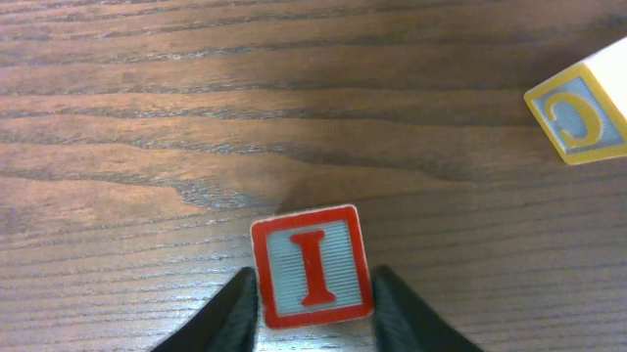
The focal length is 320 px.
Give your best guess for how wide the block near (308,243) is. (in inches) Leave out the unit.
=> 1.2
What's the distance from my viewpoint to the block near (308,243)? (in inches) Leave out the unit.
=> 3.4
